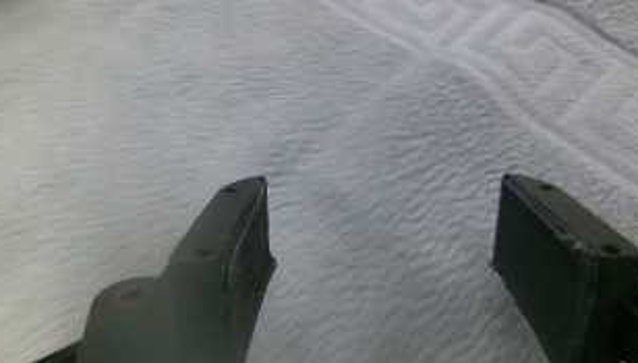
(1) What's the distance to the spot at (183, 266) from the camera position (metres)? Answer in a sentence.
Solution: Looking through the camera, the spot at (183, 266) is about 0.070 m away.
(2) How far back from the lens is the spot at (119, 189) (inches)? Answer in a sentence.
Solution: Relative to the camera, the spot at (119, 189) sits at a depth of 6.8 in.
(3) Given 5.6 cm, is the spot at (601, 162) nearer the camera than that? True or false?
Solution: False.
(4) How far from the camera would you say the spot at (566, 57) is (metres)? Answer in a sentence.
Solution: The depth of the spot at (566, 57) is 0.162 m.
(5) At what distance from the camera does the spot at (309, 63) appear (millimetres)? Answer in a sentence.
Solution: The range from the camera to the spot at (309, 63) is 187 mm.
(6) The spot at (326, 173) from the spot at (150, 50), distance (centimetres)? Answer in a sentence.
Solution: The actual distance between the spot at (326, 173) and the spot at (150, 50) is close to 11.1 cm.
